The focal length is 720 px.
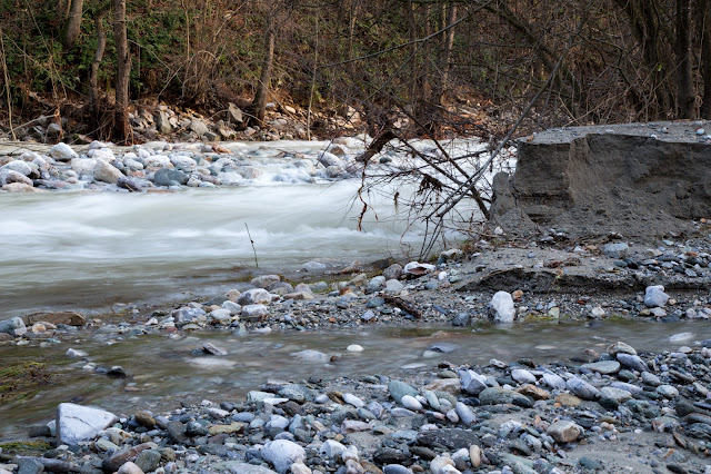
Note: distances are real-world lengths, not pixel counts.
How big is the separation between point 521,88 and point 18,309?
5423 mm

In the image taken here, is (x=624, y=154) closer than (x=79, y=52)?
Yes

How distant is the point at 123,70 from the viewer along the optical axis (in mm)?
13695

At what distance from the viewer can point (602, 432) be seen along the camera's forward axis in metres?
2.18

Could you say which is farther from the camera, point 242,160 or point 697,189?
point 242,160

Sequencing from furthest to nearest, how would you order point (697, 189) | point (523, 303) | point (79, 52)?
point (79, 52) → point (697, 189) → point (523, 303)

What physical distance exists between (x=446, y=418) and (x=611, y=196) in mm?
3157

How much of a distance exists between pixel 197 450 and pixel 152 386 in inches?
29.7

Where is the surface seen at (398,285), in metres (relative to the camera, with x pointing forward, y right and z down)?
(4.37, 0.26, 0.29)

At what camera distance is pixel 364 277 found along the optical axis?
195 inches

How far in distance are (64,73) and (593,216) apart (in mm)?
13575

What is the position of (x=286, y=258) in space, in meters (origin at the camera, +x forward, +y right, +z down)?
(6.51, -0.63, 0.20)

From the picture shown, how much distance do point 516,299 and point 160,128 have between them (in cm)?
1261

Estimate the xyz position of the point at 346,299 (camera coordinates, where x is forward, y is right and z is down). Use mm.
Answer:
(4168, -55, 363)

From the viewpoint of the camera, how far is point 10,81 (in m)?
14.6

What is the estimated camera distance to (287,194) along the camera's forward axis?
10109mm

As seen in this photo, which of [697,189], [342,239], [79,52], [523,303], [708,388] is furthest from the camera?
[79,52]

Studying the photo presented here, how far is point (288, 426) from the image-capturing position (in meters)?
2.20

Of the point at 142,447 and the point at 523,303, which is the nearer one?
the point at 142,447

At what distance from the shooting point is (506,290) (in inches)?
157

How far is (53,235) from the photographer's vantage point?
7.67 m

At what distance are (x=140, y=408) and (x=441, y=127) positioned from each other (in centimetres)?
428

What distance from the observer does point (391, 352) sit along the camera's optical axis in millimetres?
3189
